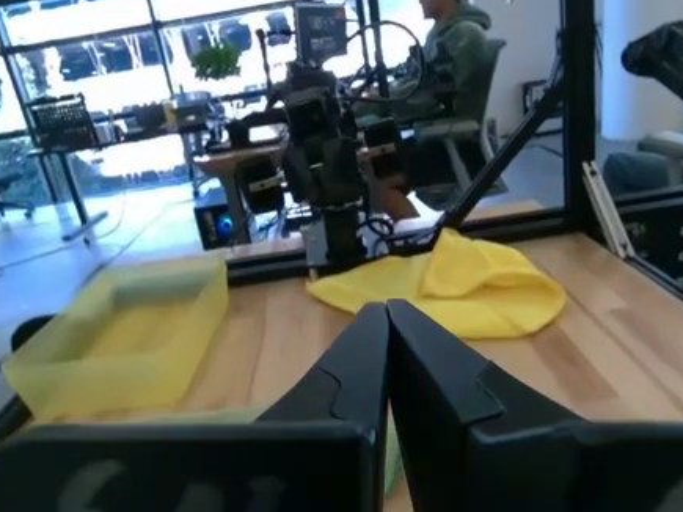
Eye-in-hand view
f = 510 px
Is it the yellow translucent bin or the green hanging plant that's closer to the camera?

Of the yellow translucent bin and the green hanging plant, nearest the camera position is the yellow translucent bin.

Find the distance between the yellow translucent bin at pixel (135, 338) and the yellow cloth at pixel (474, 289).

The distance separating the yellow translucent bin at pixel (135, 338) and the yellow cloth at pixel (474, 289) is roughly 451 mm.

